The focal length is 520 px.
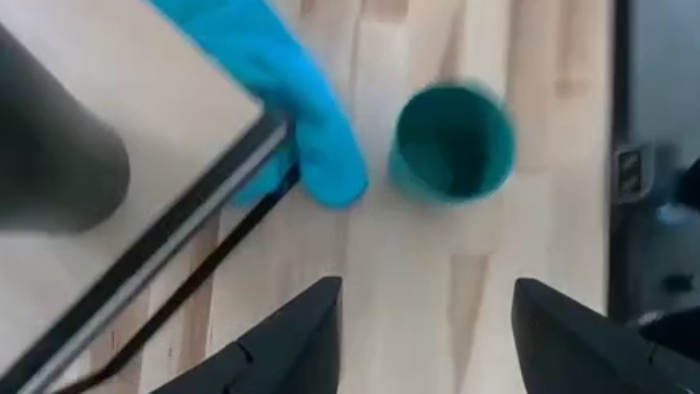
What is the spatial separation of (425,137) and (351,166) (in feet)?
0.22

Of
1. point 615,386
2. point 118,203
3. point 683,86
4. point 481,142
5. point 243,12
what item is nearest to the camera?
point 615,386

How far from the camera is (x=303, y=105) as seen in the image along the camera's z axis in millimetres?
384

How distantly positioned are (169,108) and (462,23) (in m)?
0.27

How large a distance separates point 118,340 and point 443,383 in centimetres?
24.7

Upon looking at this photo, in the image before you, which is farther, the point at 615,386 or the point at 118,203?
the point at 118,203

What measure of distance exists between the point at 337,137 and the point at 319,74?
0.05 metres

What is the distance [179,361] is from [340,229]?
0.15m

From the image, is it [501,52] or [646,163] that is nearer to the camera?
[646,163]

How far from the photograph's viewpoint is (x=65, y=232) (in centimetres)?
23.8

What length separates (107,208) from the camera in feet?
0.80

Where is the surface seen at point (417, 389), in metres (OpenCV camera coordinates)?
(0.052, 0.149, 0.394)

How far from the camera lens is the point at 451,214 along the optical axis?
0.41m

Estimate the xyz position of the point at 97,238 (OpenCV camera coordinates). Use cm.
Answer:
(-11.9, 2.0, 25.5)

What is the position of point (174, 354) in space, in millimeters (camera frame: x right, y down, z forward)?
(-130, 118, 395)

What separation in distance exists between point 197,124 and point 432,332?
0.24 meters

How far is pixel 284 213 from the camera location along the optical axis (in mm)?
409

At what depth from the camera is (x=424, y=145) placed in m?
0.42

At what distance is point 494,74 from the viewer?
43.3cm

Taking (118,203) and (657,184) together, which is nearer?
(118,203)

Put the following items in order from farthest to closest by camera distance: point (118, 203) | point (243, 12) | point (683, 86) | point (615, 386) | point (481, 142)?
point (683, 86), point (243, 12), point (481, 142), point (118, 203), point (615, 386)

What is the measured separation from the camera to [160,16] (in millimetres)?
267

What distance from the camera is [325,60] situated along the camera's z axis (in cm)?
42.8
